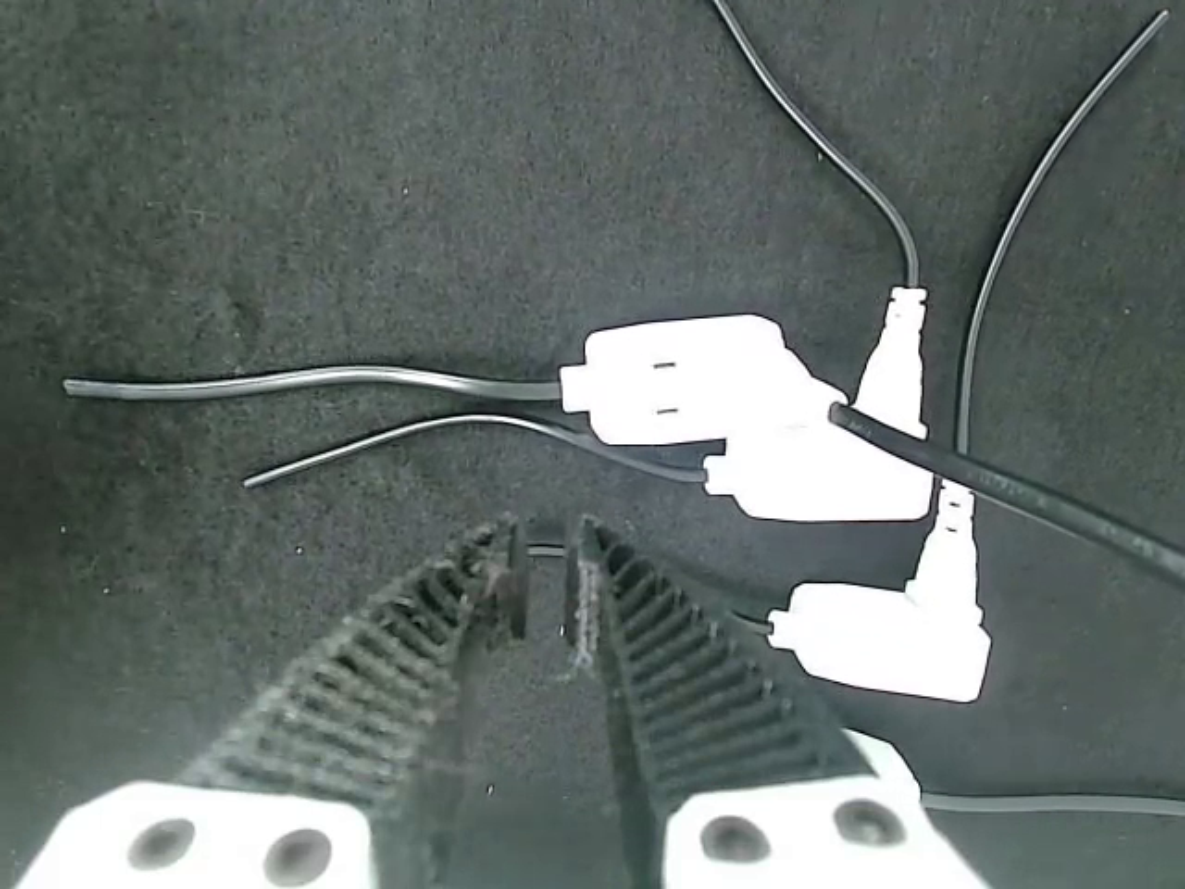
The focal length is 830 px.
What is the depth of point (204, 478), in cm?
24.1
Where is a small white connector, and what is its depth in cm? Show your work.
Position in the image: (700, 378)
Edge pixels: (561, 393), (806, 369)
Size in pixels = sqrt((806 - 561)^2 + (393 - 369)^2) = 246 px
Physical size: about 6.5 cm
Depth = focal length * physical size / size in pixels = 830 * 6.5 / 246 = 21.9 cm
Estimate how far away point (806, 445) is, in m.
0.224
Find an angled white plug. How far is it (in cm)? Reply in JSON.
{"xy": [804, 471], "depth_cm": 22.7}
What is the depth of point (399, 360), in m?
0.236
